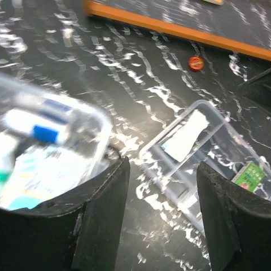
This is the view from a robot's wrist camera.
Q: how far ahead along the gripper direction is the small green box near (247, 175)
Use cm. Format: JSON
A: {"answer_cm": 10.5}
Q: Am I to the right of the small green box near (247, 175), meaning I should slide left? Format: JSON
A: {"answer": false}
